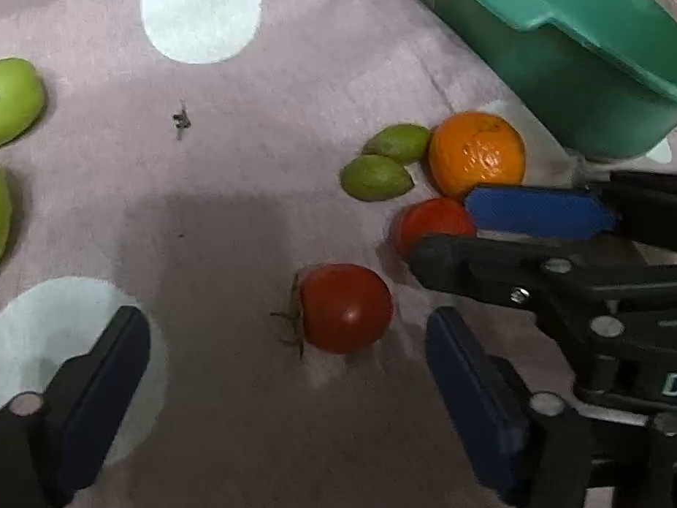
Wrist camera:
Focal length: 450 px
the dark red tomato at (347, 308) est. width: 3.0 cm
the dark red tomato at (347, 308) camera depth: 13.2 cm
the green bowl depth: 15.9 cm
the orange fruit at (473, 150) depth (from camera): 17.2 cm
